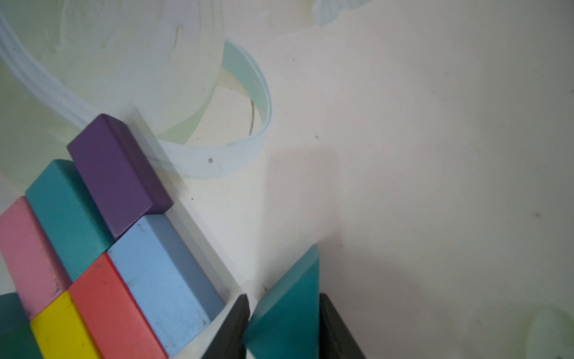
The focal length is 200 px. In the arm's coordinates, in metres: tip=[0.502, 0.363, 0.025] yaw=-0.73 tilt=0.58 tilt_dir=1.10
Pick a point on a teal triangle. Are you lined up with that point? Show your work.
Teal triangle: pixel (282, 332)
Going straight down, the gripper lands at: (283, 302)
Gap right in the image ≈ 0.003 m
Gap up in the image ≈ -0.003 m
Image right, in the arm's axes = (cos(yaw), sin(yaw)) = (cos(-0.73), sin(-0.73)) = (0.745, -0.667)
Image up, in the arm's axes = (-sin(yaw), cos(yaw)) = (0.667, 0.745)
Move = gap right × image right + gap up × image up = 0.003 × (0.745, -0.667) + (-0.003) × (0.667, 0.745) = (0.000, -0.004) m
New position = tip + move = (0.502, 0.363) + (0.000, -0.004) = (0.502, 0.359) m
Distance to move = √(0.000² + (-0.004)²) = 0.004 m
Lined up (within 0.02 m)? 0.004 < 0.02, so yes
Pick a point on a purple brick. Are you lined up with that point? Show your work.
Purple brick: pixel (128, 192)
Going straight down, the gripper lands at: (283, 302)
Gap right in the image ≈ -0.081 m
Gap up in the image ≈ 0.048 m
Image right, in the arm's axes = (cos(yaw), sin(yaw)) = (cos(-0.73), sin(-0.73)) = (0.745, -0.667)
Image up, in the arm's axes = (-sin(yaw), cos(yaw)) = (0.667, 0.745)
Move = gap right × image right + gap up × image up = -0.081 × (0.745, -0.667) + 0.048 × (0.667, 0.745) = (-0.028, 0.090) m
New position = tip + move = (0.502, 0.363) + (-0.028, 0.090) = (0.474, 0.453) m
Distance to move = √((-0.028)² + 0.090²) = 0.094 m
Lined up (within 0.02 m)? 0.094 ≥ 0.02, so no
